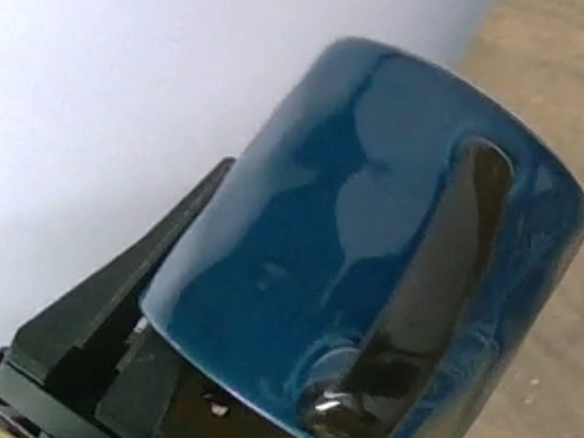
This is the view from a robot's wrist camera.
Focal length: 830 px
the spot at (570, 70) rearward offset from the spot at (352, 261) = 33.4 centimetres
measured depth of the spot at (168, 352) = 20.6 centimetres
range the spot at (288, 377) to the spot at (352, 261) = 2.7 centimetres
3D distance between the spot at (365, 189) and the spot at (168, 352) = 6.7 centimetres
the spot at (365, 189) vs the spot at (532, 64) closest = The spot at (365, 189)
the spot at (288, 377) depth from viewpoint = 16.8 centimetres
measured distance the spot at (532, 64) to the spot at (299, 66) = 18.9 centimetres
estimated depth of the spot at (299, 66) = 65.4 centimetres
